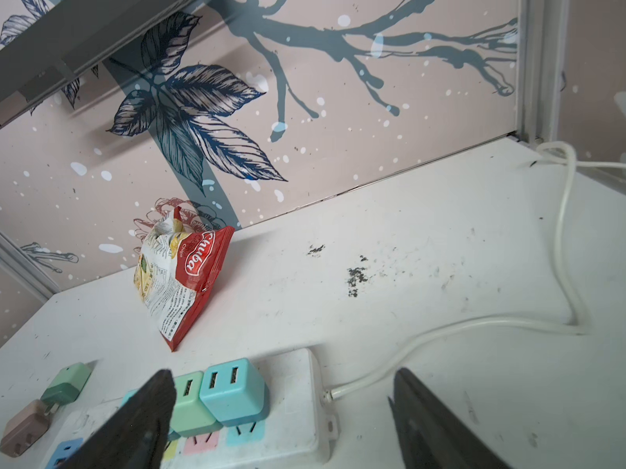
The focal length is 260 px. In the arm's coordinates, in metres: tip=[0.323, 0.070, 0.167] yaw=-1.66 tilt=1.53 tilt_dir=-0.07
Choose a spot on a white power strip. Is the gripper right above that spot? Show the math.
White power strip: pixel (285, 440)
Spot straight below the gripper: below the picture
Offset right in the picture ≈ -0.048 m
Offset up in the picture ≈ 0.042 m
Picture right, in the arm's axes = (cos(yaw), sin(yaw)) = (cos(-1.66), sin(-1.66)) = (-0.089, -0.996)
Picture up, in the arm's axes = (-sin(yaw), cos(yaw)) = (0.996, -0.089)
Move = offset right × picture right + offset up × picture up = -0.048 × (-0.089, -0.996) + 0.042 × (0.996, -0.089) = (0.046, 0.044) m
Goal = tip + move = (0.323, 0.070) + (0.046, 0.044) = (0.369, 0.114) m
Distance to move = √(0.046² + 0.044²) = 0.064 m
Lined up (within 0.02 m)? 0.064 ≥ 0.02, so no
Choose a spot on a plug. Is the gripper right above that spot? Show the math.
Plug: pixel (233, 393)
Spot straight below the gripper: below the picture
Offset right in the picture ≈ -0.071 m
Offset up in the picture ≈ 0.056 m
Picture right, in the arm's axes = (cos(yaw), sin(yaw)) = (cos(-1.66), sin(-1.66)) = (-0.089, -0.996)
Picture up, in the arm's axes = (-sin(yaw), cos(yaw)) = (0.996, -0.089)
Move = offset right × picture right + offset up × picture up = -0.071 × (-0.089, -0.996) + 0.056 × (0.996, -0.089) = (0.062, 0.066) m
Goal = tip + move = (0.323, 0.070) + (0.062, 0.066) = (0.385, 0.136) m
Distance to move = √(0.062² + 0.066²) = 0.091 m
Lined up (within 0.02 m)? 0.091 ≥ 0.02, so no
